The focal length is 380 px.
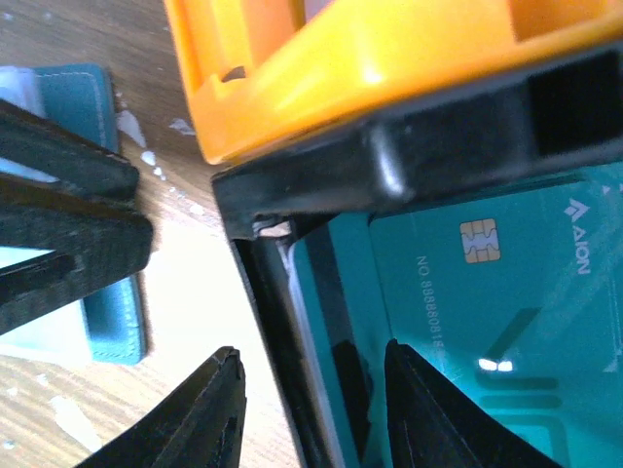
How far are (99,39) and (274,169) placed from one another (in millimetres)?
104

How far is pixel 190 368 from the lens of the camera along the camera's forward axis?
14.0 centimetres

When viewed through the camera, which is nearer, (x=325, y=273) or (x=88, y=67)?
(x=325, y=273)

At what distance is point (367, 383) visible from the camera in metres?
0.084

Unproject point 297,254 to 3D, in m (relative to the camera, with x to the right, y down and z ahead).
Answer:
(-0.003, 0.003, 0.069)

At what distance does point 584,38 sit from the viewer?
1.18 inches

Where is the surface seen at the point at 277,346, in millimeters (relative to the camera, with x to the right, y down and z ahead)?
(-7, 24, 81)

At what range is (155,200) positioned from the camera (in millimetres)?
128

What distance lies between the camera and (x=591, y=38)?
0.098 ft

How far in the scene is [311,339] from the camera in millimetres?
67

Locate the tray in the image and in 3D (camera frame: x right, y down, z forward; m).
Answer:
(438, 146), at (0.011, -0.008, 0.034)

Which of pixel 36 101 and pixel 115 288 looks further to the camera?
pixel 115 288

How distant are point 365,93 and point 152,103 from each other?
10.6 cm

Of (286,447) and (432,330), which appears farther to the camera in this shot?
(286,447)

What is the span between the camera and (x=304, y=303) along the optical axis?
6.6 centimetres

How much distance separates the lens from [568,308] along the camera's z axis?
3.65 inches

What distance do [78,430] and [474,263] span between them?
0.556 feet
